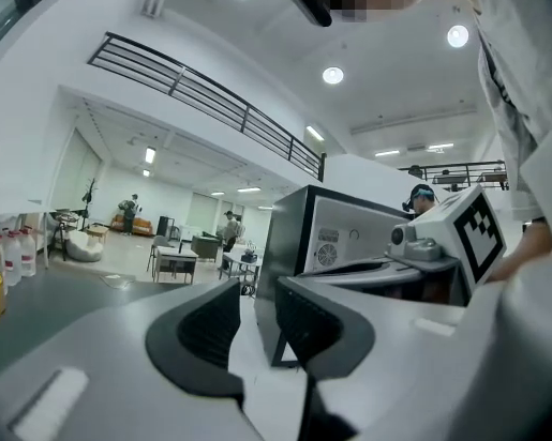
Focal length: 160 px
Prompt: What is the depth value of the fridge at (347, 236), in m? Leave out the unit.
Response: 0.65

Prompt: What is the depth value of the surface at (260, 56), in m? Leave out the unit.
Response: 2.78

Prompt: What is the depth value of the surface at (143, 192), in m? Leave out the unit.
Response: 5.12

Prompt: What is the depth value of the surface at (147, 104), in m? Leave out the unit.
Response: 1.53

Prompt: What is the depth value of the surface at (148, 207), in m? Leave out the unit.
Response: 5.33

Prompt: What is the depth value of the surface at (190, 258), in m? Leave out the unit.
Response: 2.38

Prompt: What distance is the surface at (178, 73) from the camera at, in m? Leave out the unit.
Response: 1.82

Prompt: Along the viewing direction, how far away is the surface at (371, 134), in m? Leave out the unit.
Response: 5.95

